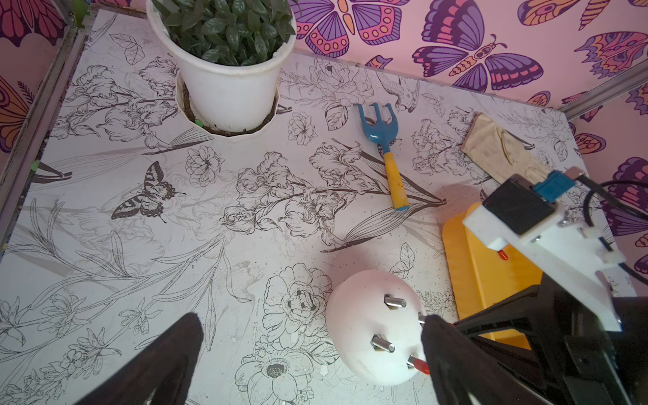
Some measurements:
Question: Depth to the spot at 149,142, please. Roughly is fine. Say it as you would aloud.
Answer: thirty-four centimetres

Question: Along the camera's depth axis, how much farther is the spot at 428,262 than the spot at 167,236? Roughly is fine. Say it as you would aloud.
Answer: eight centimetres

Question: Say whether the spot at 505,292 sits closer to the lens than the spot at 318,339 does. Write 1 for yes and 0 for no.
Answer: 0

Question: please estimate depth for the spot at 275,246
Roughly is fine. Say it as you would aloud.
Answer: thirty-four centimetres

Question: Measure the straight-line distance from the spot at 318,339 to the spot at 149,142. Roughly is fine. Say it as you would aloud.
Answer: thirty-seven centimetres

